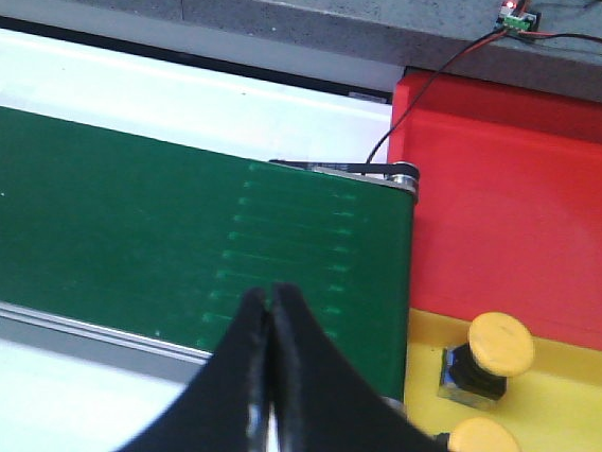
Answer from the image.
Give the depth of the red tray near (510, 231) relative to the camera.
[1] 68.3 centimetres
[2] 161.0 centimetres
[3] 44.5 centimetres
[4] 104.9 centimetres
[3]
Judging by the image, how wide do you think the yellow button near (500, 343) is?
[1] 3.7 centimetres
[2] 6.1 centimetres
[1]
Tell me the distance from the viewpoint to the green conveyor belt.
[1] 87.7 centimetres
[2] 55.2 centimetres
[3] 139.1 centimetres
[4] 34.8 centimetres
[4]
